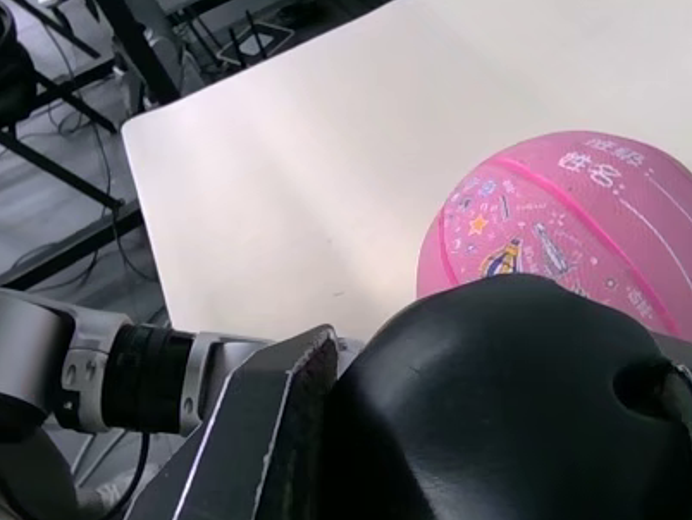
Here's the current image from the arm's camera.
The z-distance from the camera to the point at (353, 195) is 63.0 centimetres.
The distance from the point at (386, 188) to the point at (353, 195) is 3.1 centimetres.
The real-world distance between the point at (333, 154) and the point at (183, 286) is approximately 19.5 centimetres.
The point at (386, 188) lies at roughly 62.1 centimetres from the camera.
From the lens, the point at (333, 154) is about 68.1 centimetres away.
